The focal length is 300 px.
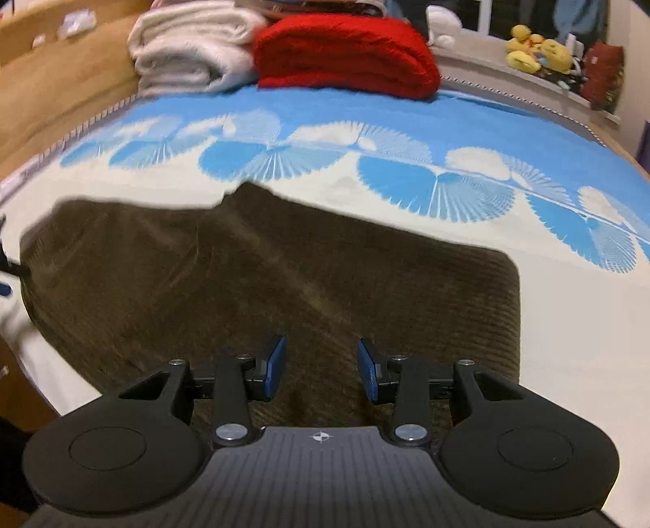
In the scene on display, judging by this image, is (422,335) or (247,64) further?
(247,64)

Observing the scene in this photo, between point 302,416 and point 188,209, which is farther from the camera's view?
point 188,209

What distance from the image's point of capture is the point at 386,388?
8.7 centimetres

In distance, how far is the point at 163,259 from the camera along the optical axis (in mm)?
288

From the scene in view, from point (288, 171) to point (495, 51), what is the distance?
1.31 m

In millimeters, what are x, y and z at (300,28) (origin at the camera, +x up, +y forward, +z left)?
(683, 645, 62)

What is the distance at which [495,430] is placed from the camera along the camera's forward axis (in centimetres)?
5.2

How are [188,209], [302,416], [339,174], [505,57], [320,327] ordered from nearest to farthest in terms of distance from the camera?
[302,416]
[320,327]
[188,209]
[339,174]
[505,57]

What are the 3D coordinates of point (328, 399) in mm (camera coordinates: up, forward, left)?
(-85, 192, -4)

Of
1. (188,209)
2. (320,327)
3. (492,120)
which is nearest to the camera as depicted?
(320,327)

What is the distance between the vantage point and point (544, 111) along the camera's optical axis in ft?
2.89

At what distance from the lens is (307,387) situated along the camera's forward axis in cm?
19.9

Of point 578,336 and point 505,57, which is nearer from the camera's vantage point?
point 578,336

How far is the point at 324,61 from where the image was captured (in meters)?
0.73

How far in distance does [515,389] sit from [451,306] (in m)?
0.17

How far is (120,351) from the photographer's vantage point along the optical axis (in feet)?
0.72

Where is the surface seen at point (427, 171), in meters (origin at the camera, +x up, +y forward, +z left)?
(0.168, 0.461, -0.174)

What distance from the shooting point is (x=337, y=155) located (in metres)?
0.50

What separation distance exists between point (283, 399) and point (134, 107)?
1208mm

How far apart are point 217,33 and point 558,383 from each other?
119.1 centimetres

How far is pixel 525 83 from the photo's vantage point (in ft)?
2.95

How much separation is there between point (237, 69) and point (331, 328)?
0.92 metres

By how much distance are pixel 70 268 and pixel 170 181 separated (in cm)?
24.4
